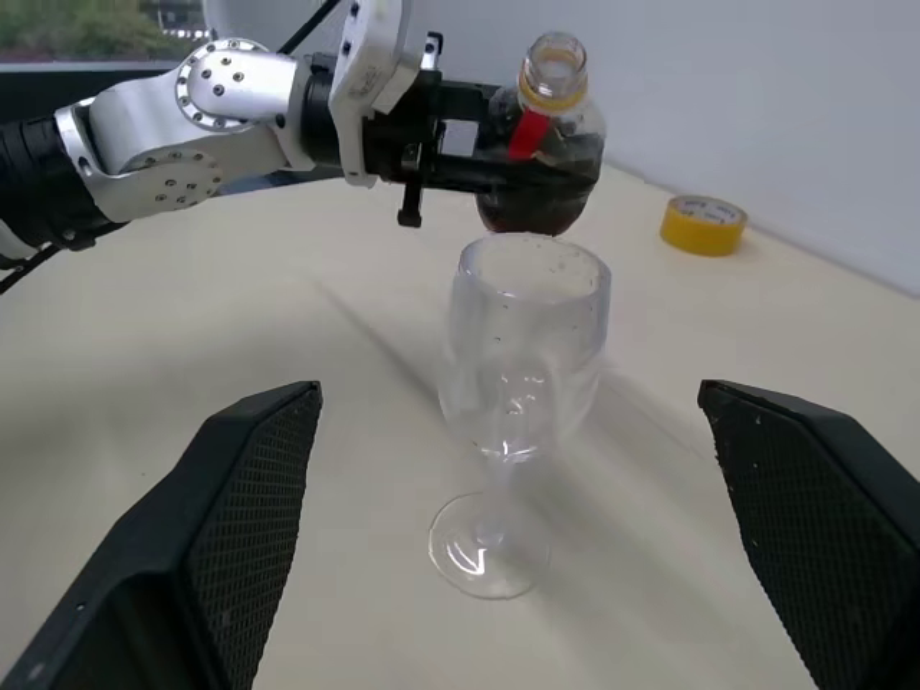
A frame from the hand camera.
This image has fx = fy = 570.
Q1. I'm curious how wide the yellow tape roll at x=705, y=226 is.
A. 8.1 cm B. 5.3 cm
A1. A. 8.1 cm

Q2. What is the Euclidean distance between the yellow tape roll at x=705, y=226 and the bottle at x=544, y=118?
A. 40.2 cm B. 64.5 cm C. 103.6 cm
A2. A. 40.2 cm

Q3. I need to know which of the yellow tape roll at x=705, y=226 and the bottle at x=544, y=118 is farther from the camera.
A. the yellow tape roll B. the bottle
A3. A. the yellow tape roll

